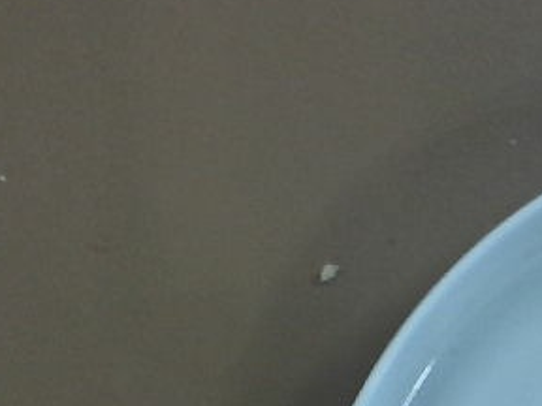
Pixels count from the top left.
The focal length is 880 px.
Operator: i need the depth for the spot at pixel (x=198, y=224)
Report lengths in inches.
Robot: Maybe 6 in.
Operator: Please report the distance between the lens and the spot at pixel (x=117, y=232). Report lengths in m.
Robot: Roughly 0.16 m from the viewpoint.
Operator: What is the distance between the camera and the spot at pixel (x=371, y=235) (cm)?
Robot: I'd estimate 17 cm.
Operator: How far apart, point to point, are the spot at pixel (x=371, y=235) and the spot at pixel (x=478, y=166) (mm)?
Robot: I'd say 26 mm.
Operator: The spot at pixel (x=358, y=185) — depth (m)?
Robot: 0.17 m from the camera.
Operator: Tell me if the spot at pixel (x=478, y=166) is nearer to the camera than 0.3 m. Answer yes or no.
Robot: Yes
